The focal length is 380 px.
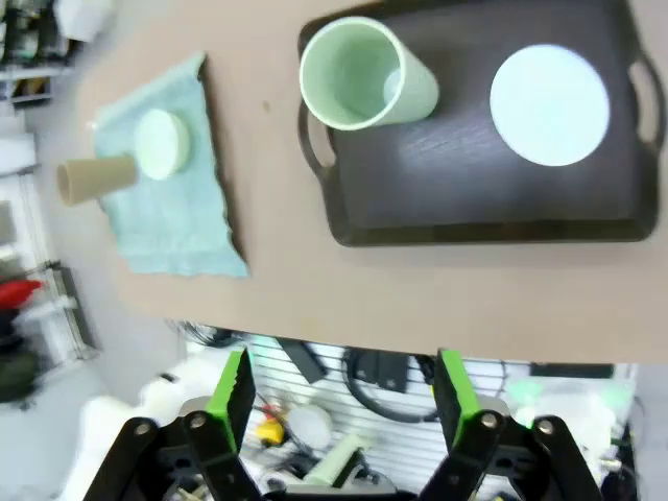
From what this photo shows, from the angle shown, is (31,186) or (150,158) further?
(31,186)

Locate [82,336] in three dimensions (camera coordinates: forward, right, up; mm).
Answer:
(3502, -2848, -866)

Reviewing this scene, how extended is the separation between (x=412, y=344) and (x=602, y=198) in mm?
306

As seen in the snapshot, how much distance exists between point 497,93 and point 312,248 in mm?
321

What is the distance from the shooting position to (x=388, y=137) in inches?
16.72

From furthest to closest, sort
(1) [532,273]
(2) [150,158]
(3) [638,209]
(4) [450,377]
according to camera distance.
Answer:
(2) [150,158]
(1) [532,273]
(3) [638,209]
(4) [450,377]

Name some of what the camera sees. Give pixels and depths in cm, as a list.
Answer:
- mint green bowl [162, 144]: 53.6 cm
- pale blue bowl [549, 105]: 29.1 cm
- tan cup [96, 180]: 57.4 cm
- teal mat [176, 230]: 64.7 cm
- sage green cup [360, 75]: 34.8 cm

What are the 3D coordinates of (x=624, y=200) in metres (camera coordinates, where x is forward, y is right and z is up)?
(0.319, 0.304, 0.062)

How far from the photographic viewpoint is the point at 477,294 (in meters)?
0.437

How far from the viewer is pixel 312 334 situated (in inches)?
22.95

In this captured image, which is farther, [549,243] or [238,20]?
[238,20]

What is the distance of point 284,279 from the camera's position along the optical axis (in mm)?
574

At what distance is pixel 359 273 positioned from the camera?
50.9 cm

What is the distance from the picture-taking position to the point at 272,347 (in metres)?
0.846

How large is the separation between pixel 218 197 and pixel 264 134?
129mm

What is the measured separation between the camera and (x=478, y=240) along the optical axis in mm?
393

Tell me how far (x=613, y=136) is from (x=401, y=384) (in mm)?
558

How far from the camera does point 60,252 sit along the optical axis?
10.283 ft
